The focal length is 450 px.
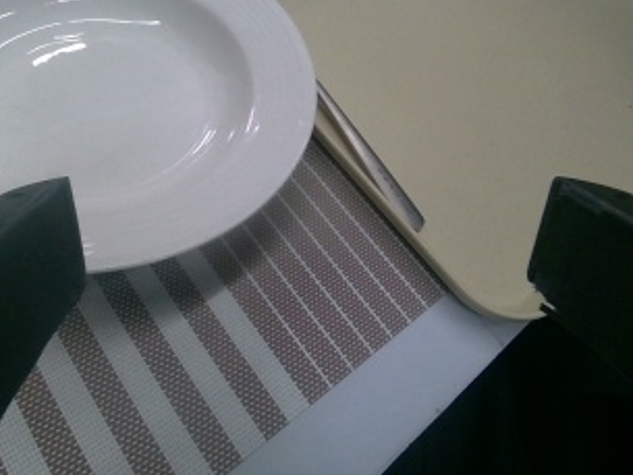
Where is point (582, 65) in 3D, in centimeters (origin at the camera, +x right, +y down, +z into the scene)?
(19.8, -12.9, 35.2)

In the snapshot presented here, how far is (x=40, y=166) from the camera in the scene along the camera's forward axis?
195 mm

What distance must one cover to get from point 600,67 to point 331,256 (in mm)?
285

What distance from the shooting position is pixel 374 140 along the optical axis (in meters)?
0.260

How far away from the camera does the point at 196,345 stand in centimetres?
18.2

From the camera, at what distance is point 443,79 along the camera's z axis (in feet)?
0.984

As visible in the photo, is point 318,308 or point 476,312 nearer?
point 318,308

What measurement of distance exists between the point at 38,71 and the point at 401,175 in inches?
7.80

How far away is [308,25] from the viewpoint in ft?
0.954

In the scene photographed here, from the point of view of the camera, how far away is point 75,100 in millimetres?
216

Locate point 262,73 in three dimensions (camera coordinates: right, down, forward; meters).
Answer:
(-0.028, -0.084, 0.228)

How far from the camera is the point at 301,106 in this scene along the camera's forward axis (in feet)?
0.719

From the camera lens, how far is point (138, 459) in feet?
0.519

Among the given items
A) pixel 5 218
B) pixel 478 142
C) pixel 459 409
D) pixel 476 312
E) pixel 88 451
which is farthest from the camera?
pixel 478 142

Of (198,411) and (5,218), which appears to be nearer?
(5,218)

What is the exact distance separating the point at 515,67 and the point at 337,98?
0.479 ft

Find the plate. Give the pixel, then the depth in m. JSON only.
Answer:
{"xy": [75, 100], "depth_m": 0.216}

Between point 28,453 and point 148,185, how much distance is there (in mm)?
117
